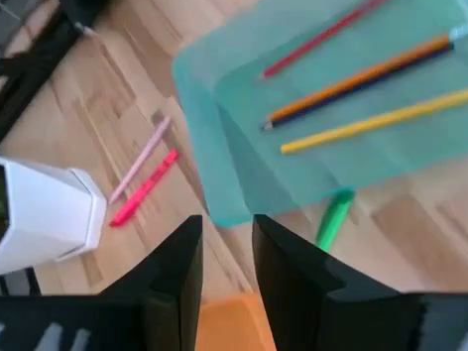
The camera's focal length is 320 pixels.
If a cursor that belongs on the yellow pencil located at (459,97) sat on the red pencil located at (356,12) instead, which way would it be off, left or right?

left

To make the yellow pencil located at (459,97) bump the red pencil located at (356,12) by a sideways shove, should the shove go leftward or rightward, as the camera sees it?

leftward

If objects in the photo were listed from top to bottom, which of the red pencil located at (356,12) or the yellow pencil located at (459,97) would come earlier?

the red pencil

